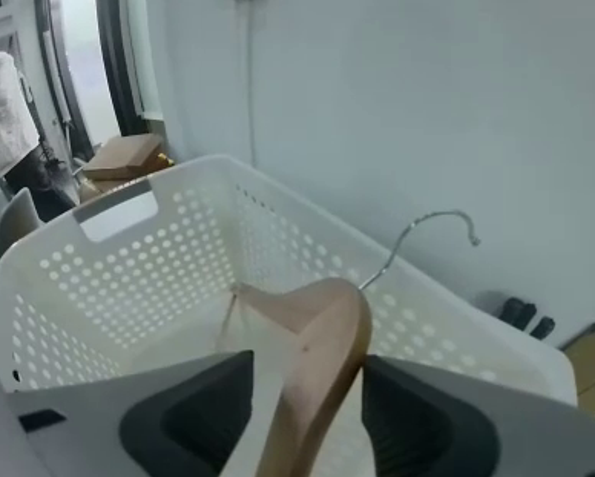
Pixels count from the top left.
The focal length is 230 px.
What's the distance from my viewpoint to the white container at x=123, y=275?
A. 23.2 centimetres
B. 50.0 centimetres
A
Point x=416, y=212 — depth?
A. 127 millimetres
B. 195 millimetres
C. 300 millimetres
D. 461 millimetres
D
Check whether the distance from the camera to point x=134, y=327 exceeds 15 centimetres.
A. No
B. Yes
B
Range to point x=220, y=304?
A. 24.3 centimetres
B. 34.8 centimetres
B
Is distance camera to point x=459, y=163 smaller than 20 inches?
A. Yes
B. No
A
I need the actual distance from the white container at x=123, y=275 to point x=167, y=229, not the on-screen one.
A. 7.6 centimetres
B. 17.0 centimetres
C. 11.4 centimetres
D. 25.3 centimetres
A
